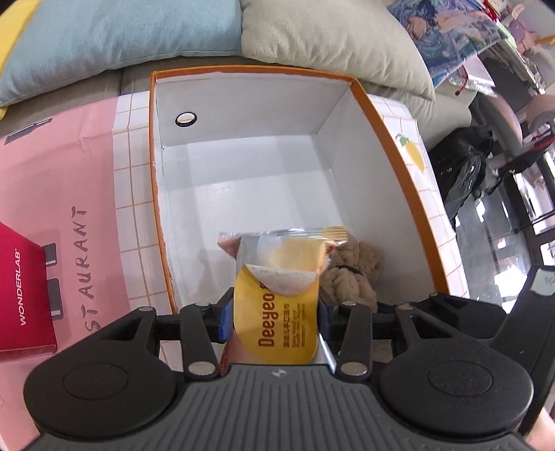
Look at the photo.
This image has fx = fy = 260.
(1) What depth would a depth sensor at the camera report for the table located at (69, 180)?
A) 8.9 inches
B) 13.5 inches
Solution: A) 8.9 inches
(2) Estimate depth: the spot at (376, 392).
A) 2.0 inches
B) 3.0 inches
Solution: A) 2.0 inches
(3) Need depth of the wipes pack located at (278, 312) from the camera.
A) 4.8 inches
B) 2.2 inches
C) 3.2 inches
Solution: A) 4.8 inches
(4) When you look at this photo, can you tell me which of the two, the spot at (416, 107) or the orange-rimmed white box located at (389, 139), is positioned farther away from the camera that took it?
A) the orange-rimmed white box located at (389, 139)
B) the spot at (416, 107)
Solution: B) the spot at (416, 107)
